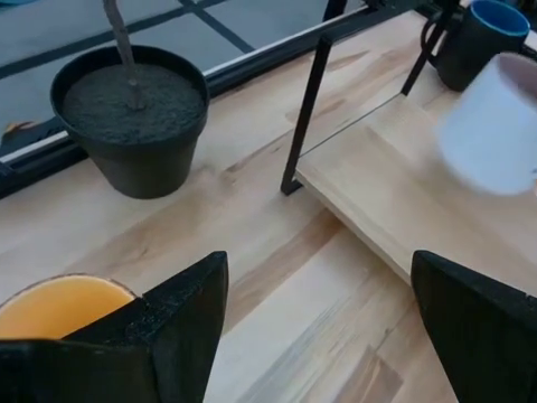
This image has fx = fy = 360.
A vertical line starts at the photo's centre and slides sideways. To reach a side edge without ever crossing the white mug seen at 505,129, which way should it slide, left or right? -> left
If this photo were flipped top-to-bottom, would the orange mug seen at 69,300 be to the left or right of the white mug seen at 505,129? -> left
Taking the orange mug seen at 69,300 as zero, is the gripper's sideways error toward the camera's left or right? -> right
